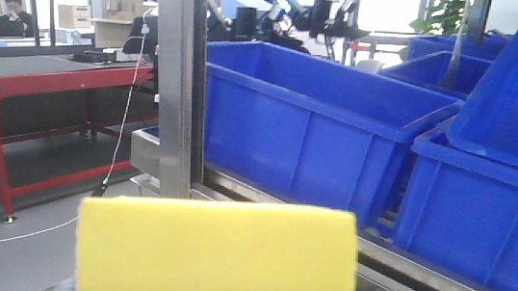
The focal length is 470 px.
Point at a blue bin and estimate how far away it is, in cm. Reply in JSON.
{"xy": [456, 221], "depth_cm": 58.8}
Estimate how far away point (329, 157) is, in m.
0.703
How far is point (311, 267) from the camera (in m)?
0.089
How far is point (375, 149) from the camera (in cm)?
65.5
